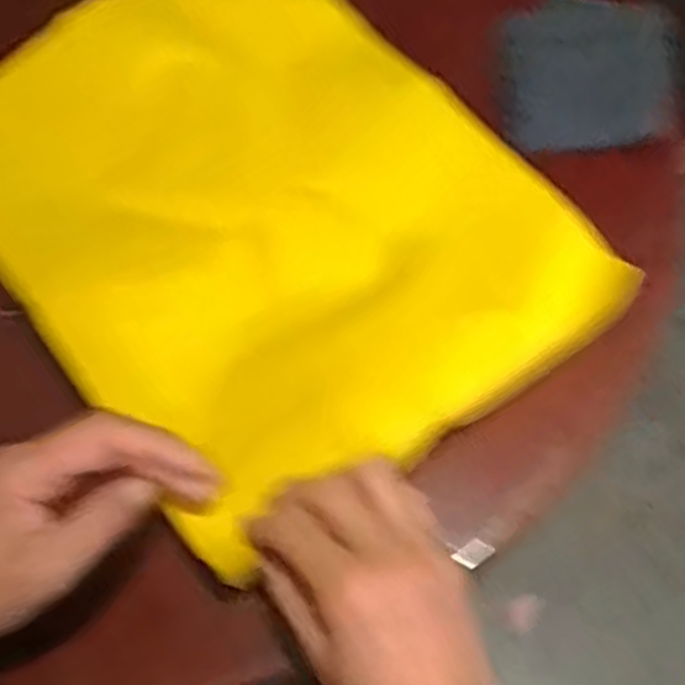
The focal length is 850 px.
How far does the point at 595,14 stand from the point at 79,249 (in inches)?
14.28

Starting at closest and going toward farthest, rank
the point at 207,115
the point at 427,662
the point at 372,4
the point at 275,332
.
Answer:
the point at 427,662
the point at 275,332
the point at 207,115
the point at 372,4

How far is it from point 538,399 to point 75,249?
0.29 m

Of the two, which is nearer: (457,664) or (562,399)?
(457,664)

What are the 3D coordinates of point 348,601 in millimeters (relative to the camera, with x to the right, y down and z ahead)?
(3, 107, 342)

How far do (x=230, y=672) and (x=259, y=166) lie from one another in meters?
0.29

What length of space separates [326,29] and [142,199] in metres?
0.16

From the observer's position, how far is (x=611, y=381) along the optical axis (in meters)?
0.49

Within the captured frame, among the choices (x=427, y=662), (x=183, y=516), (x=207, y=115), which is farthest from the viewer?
(x=207, y=115)

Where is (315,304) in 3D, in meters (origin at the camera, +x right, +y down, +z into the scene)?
(-0.014, -0.020, 0.477)

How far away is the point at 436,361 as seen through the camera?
45.5 cm

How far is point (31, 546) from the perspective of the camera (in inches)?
14.87

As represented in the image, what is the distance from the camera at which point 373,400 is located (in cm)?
45.1

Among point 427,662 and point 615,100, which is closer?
point 427,662

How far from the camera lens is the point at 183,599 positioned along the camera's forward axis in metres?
0.48

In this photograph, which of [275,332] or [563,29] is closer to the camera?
[275,332]

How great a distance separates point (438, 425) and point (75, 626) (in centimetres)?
22.4

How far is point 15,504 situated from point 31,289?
15.6 cm

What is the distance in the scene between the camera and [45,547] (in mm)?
378

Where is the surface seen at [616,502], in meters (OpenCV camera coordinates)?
(0.341, 0.200, 1.018)

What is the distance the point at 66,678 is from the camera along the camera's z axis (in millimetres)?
444

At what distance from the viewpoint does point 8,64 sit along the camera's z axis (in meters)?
0.56

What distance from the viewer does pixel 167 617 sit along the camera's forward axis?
1.539 ft
